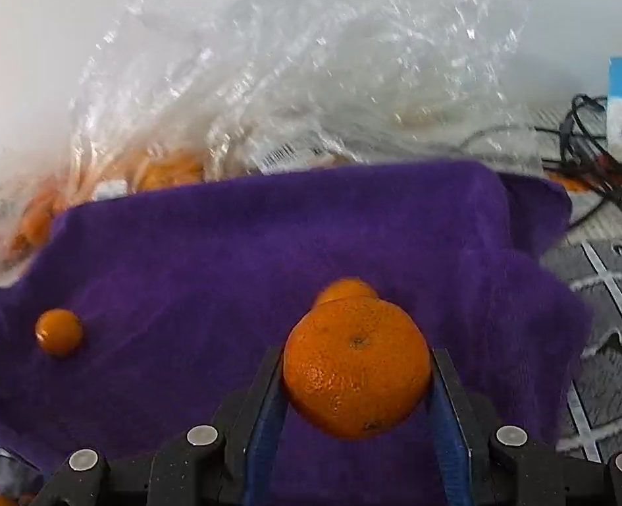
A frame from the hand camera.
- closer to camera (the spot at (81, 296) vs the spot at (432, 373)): The spot at (432, 373)
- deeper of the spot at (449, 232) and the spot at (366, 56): The spot at (366, 56)
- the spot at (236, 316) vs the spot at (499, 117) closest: The spot at (236, 316)
